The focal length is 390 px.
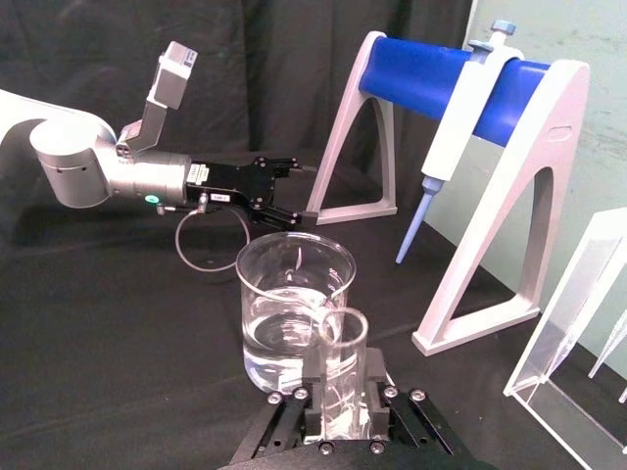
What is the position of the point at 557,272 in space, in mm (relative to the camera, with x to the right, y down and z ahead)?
(485, 73, 758)

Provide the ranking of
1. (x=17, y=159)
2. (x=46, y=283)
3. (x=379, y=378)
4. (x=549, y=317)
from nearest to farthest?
(x=379, y=378), (x=549, y=317), (x=17, y=159), (x=46, y=283)

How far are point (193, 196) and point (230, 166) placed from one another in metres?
0.056

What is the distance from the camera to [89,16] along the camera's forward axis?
68.0 centimetres

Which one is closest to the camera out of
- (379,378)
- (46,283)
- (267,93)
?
(379,378)

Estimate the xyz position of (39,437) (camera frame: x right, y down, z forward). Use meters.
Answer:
(-0.212, 0.156, 0.296)

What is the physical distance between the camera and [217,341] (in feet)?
1.284

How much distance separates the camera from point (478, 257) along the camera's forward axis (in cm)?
34.5

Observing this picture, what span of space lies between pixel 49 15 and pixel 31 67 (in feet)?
0.325

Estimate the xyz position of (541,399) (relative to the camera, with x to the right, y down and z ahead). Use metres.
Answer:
(0.207, 0.148, 0.346)

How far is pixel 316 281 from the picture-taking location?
1.164 feet

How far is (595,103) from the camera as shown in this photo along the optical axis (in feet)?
2.121

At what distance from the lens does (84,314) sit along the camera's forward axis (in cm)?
40.8

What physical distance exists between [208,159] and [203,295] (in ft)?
1.558

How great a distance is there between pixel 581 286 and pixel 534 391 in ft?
0.401

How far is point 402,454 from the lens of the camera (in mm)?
93

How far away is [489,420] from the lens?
332 mm

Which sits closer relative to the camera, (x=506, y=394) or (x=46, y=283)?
(x=506, y=394)

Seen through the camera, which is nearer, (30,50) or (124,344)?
(124,344)

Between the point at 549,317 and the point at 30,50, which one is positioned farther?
the point at 30,50

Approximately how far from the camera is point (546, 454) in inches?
12.14

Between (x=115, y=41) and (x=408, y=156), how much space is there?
0.695 metres

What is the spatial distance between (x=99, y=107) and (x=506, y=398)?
83.8cm
